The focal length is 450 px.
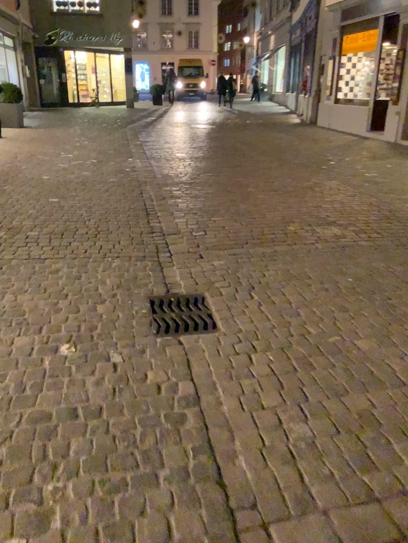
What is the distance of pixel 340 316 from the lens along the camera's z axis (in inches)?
104

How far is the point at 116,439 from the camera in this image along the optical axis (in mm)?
1717

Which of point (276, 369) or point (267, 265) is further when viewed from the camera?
point (267, 265)

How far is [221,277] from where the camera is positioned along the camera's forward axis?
3197 mm

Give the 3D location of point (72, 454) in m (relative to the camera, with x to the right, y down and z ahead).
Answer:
(-0.47, 0.68, 1.63)

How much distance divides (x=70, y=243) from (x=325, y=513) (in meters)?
2.89

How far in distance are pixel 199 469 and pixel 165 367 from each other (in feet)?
2.10

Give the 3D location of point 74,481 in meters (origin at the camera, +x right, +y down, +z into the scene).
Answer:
(-0.44, 0.73, 1.53)

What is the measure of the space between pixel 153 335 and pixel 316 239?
203cm

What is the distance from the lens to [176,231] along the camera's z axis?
4121 mm

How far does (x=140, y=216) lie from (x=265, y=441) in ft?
10.3

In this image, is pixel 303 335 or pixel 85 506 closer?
pixel 85 506

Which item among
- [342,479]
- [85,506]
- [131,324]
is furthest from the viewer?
[131,324]

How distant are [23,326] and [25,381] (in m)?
0.52

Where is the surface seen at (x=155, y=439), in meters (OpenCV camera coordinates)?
(-0.18, 0.67, 1.73)

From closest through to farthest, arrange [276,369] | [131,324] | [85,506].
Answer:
[85,506], [276,369], [131,324]

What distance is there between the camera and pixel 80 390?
1.97 m

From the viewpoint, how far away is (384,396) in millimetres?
1963

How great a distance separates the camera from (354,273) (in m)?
3.24

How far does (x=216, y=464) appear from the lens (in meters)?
1.63

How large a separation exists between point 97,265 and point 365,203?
3122 millimetres

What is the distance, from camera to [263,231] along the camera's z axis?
13.6 feet

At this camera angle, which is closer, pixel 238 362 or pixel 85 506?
pixel 85 506
